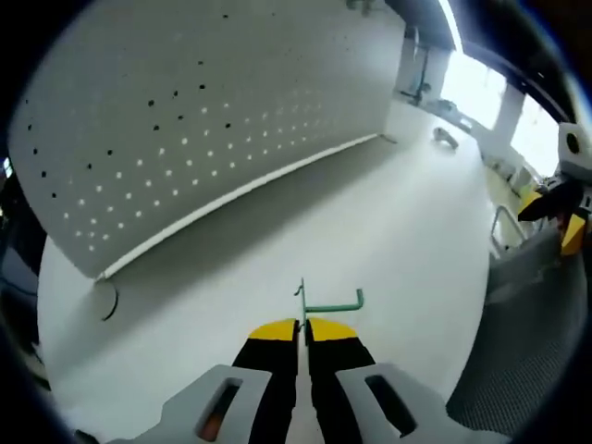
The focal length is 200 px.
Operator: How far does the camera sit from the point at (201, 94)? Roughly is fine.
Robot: ~0.14 metres.
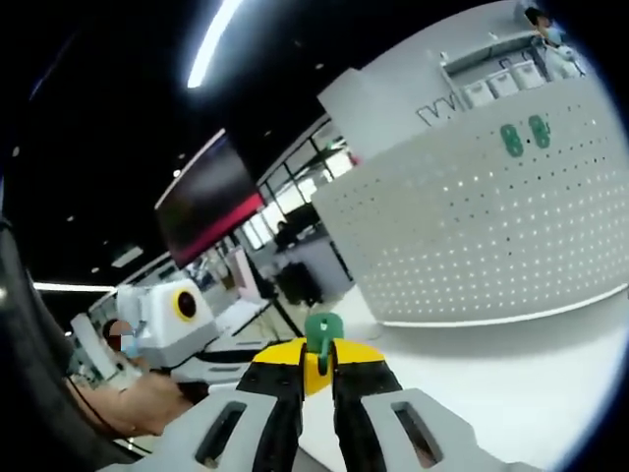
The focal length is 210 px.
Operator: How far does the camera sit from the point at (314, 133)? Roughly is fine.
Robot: ~3.69 metres.
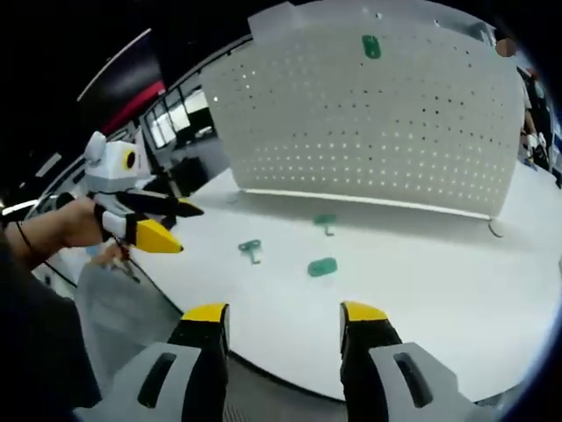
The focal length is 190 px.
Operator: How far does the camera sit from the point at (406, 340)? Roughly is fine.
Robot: ~0.15 metres.
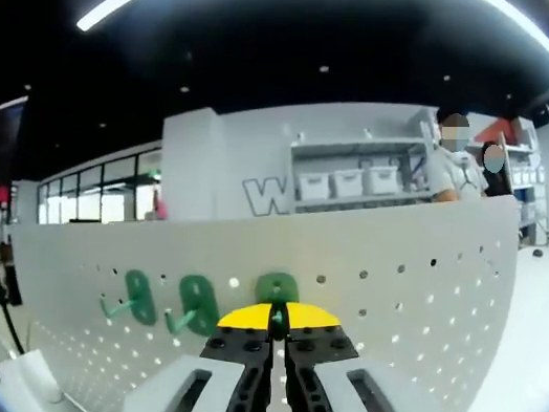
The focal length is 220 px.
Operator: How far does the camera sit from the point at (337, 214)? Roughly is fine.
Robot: ~0.12 metres.
